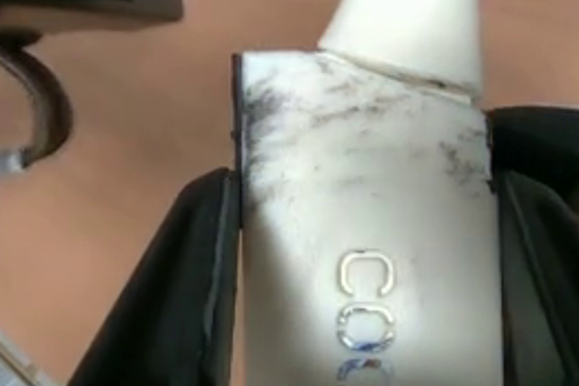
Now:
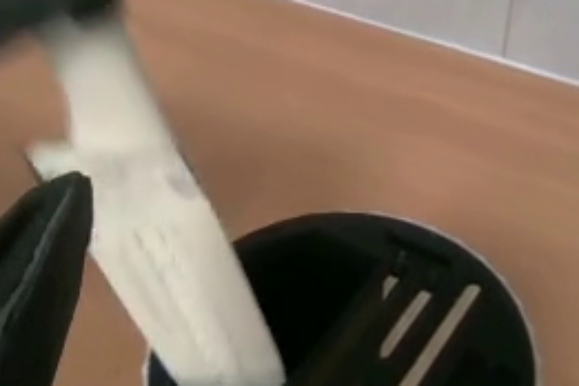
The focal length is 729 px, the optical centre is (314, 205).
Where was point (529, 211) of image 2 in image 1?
out of view
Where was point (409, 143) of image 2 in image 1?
[558, 44]
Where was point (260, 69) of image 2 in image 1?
out of view
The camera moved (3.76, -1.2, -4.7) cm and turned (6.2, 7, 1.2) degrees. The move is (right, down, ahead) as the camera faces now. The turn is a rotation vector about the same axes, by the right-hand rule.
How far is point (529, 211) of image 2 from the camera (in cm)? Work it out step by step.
Match in image 1: out of view, so can't triangulate
Depth ≈ 62.1 cm
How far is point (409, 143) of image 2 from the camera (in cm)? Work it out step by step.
Match in image 1: (558, 44)
Lens distortion: small
With the camera's turn undone = (558, 44) rotated by (-6.2, -7, -1.2) degrees = (457, 125)
Parallax in x = 457 - 409 = 48 px
Pixels from centre = 457 - 314 = 143 px
Depth = (focal length * move right - pixels from centre * move ahead) / parallax = (729 * 3.76 - 143 * (-4.7)) / 48 = (2741.04 - (-672.1)) / 48 = 3413.14 / 48 = 71.1 cm
